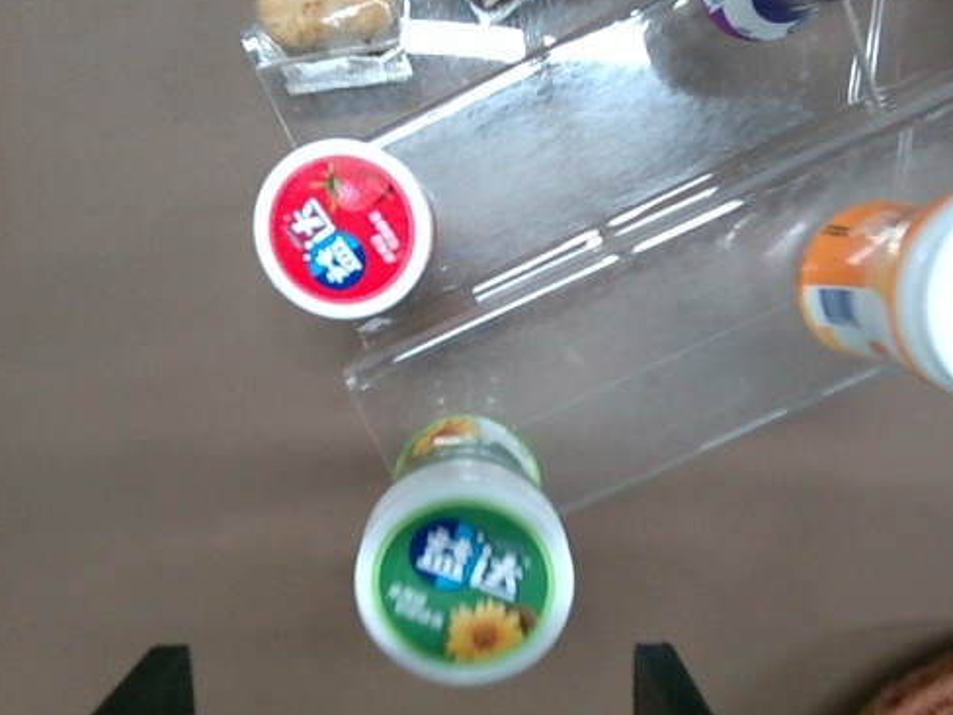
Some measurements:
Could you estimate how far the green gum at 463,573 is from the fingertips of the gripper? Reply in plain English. Distance is 32mm.
